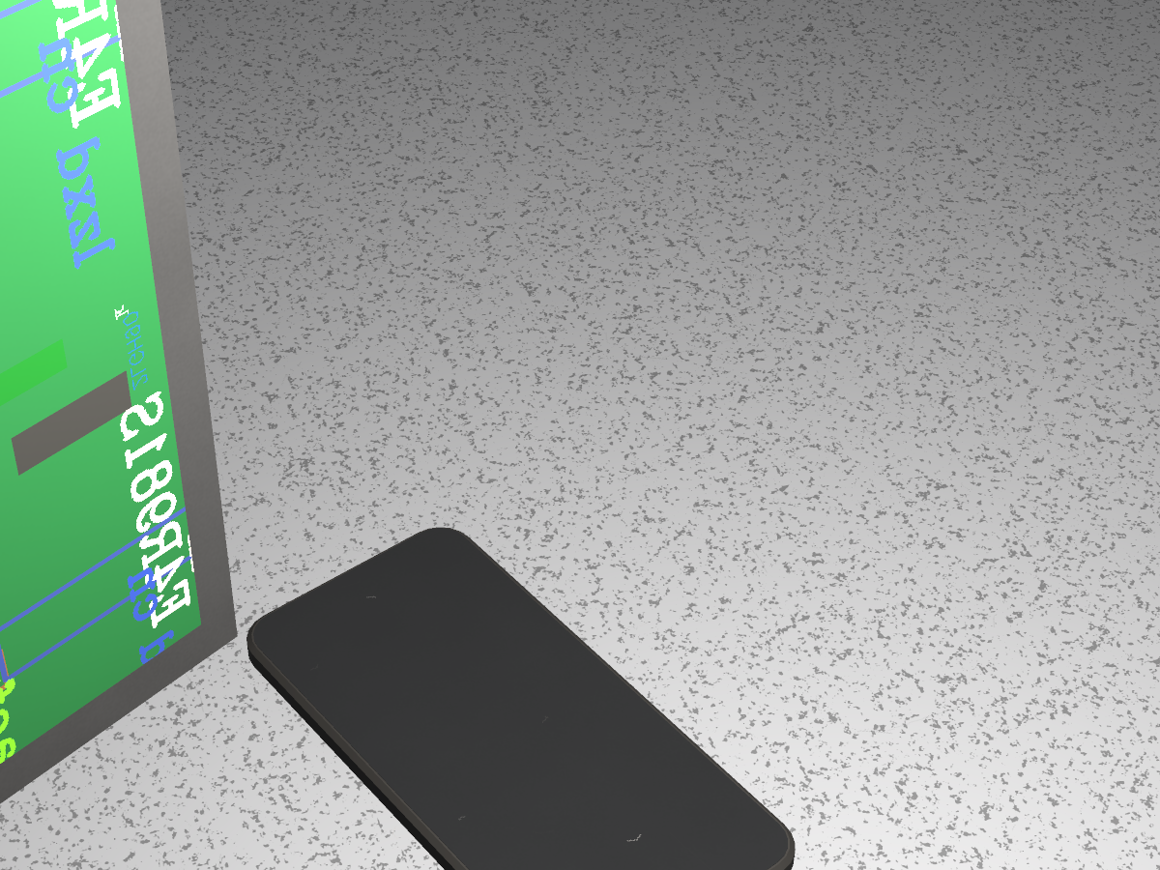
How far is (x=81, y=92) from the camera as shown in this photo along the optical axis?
0.34m

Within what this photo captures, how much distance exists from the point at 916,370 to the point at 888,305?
34 mm

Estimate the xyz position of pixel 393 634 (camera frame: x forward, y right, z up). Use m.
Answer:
(0.597, -0.052, -0.056)

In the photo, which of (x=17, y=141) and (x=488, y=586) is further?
(x=488, y=586)

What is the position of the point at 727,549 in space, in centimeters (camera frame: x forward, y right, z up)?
(63.7, 4.4, -3.4)

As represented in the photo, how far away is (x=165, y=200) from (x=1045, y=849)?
0.31m

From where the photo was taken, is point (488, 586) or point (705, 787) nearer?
point (705, 787)

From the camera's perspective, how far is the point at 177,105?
0.81 meters

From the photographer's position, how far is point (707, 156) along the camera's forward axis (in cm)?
78.9

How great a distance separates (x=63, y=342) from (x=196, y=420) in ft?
0.14

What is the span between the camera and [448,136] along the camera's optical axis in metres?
0.80

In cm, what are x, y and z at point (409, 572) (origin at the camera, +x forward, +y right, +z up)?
(61.5, -4.9, -4.0)

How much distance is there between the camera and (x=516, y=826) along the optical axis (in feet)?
1.80

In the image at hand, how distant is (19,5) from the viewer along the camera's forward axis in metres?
0.33

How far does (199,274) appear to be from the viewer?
2.394ft

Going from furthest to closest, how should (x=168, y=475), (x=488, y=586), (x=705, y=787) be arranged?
(x=488, y=586) > (x=705, y=787) > (x=168, y=475)

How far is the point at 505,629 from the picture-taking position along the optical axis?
599mm

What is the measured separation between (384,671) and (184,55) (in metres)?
0.34

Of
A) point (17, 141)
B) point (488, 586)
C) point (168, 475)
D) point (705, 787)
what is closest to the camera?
point (17, 141)

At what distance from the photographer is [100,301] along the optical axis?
0.37 m

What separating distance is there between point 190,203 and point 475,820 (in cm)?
29.9

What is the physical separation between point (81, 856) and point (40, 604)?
0.17 meters
